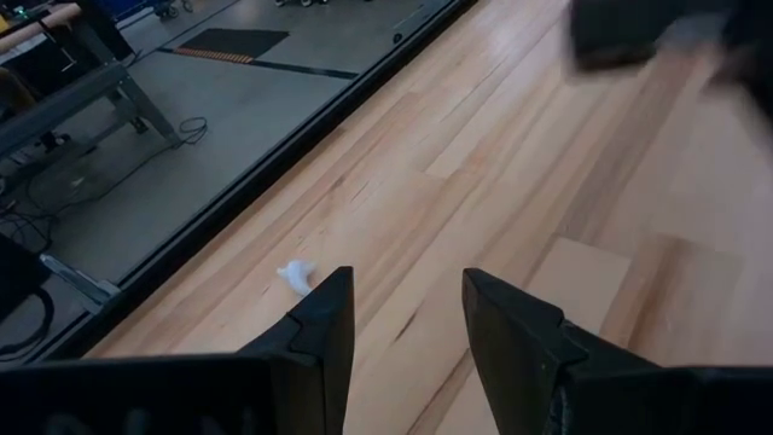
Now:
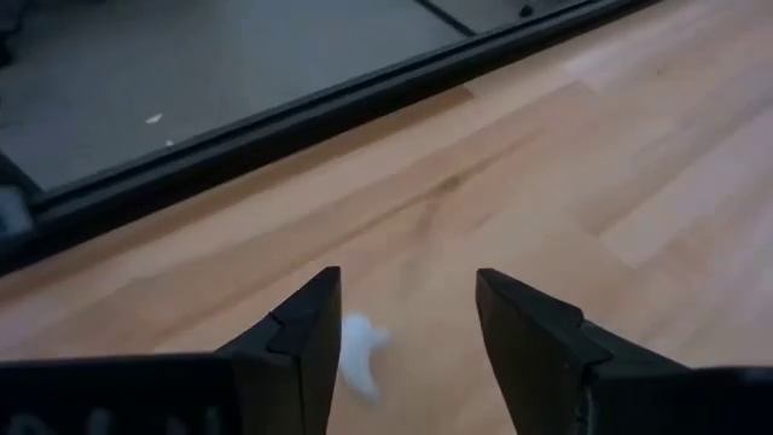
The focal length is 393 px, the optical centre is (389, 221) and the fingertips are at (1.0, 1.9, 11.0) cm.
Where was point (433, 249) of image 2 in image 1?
[333, 218]
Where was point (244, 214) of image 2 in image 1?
[230, 245]
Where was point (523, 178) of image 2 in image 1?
[380, 162]
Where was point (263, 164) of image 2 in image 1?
[238, 214]
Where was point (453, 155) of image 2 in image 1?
[338, 166]
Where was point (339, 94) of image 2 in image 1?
[269, 156]
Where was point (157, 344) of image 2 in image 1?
[190, 331]
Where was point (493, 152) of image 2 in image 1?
[360, 156]
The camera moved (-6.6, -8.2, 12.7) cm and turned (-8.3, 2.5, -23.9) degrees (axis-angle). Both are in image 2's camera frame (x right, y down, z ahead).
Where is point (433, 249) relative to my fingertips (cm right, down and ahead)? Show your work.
Same point in image 1: (333, 218)
Lens distortion: small
With the camera's turn undone = (333, 218) rotated by (8.3, -2.5, 23.9) degrees = (333, 135)
Disparity in y = 135 - 249 = -114 px
Pixels from centre = 135 - 221 = -86 px
Depth = (focal length × move down - pixels from centre × move ahead) / disparity = (393 × (-8.2) - (-86) × 12.7) / (-114) = (-3222.6 - (-1092.2)) / (-114) = -2130.4 / (-114) = 18.7 cm
Right of the camera = (x - centre x) × depth / focal length = (433 - 389) × 18.7 / 393 = 2.1 cm
Down from the camera = (y - centre y) × depth / focal length = (249 - 221) × 18.7 / 393 = 1.3 cm
From the fingertips = (right, down, depth) - fingertips = (2.1, 1.3, 18.7) - (1.0, 1.9, 11.0) = (1.1, -0.6, 7.7) cm
Is that point where the fingertips would close? no
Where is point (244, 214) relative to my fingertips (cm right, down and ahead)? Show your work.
Same point in image 1: (230, 245)
Lens distortion: small
With the camera's turn undone = (230, 245) rotated by (8.3, -2.5, 23.9) degrees = (224, 117)
Disparity in y = 117 - 214 = -97 px
Pixels from centre = 117 - 221 = -104 px
Depth = (focal length × move down - pixels from centre × move ahead) / disparity = (393 × (-8.2) - (-104) × 12.7) / (-97) = (-3222.6 - (-1320.8)) / (-97) = -1901.8 / (-97) = 19.6 cm
Right of the camera = (x - centre x) × depth / focal length = (244 - 389) × 19.6 / 393 = -7.2 cm
Down from the camera = (y - centre y) × depth / focal length = (214 - 221) × 19.6 / 393 = -0.3 cm
From the fingertips = (right, down, depth) - fingertips = (-7.2, -0.3, 19.6) - (1.0, 1.9, 11.0) = (-8.2, -2.2, 8.6) cm
Is that point where the fingertips would close? no
